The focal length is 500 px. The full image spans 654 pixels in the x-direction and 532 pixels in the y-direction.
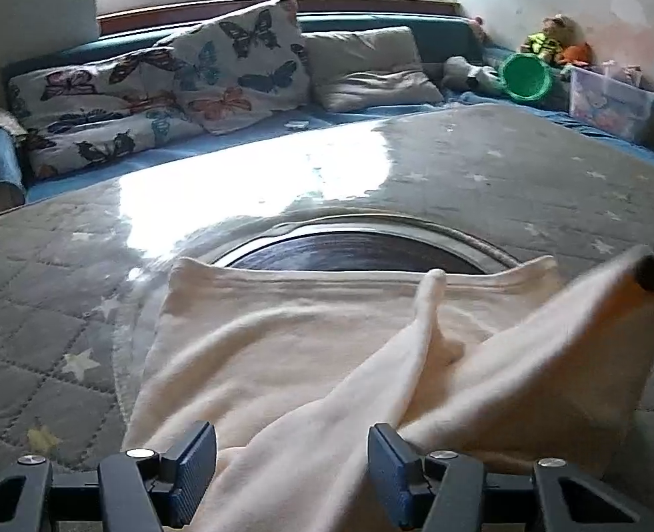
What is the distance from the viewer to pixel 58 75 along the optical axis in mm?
1458

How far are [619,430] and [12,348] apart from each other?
360 mm

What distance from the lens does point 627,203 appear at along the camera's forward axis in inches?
20.04

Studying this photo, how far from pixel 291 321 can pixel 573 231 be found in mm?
297

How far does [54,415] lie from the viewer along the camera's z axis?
23.7 cm

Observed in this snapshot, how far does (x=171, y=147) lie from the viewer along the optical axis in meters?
1.55

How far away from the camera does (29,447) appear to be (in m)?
0.22

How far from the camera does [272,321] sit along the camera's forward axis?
0.32 m

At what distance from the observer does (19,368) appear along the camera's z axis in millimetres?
266

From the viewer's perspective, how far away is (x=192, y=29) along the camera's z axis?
1660 mm

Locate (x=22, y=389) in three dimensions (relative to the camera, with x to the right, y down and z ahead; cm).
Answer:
(-18.3, 7.1, 25.2)

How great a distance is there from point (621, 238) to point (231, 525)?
44.7 centimetres

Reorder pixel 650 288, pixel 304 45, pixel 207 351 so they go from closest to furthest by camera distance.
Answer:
pixel 650 288
pixel 207 351
pixel 304 45

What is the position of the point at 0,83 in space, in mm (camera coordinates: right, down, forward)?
(-1213, -734, 1493)

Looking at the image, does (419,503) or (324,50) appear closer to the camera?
(419,503)

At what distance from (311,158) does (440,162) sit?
0.15 meters

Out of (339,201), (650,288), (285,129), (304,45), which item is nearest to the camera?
(650,288)

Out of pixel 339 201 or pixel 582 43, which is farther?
pixel 582 43

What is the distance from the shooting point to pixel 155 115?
63.08 inches

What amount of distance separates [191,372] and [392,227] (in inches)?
9.13

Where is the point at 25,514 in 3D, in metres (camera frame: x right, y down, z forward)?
(-0.052, 0.042, 0.066)

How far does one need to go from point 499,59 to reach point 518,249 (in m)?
2.37

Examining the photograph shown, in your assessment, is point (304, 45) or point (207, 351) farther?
point (304, 45)
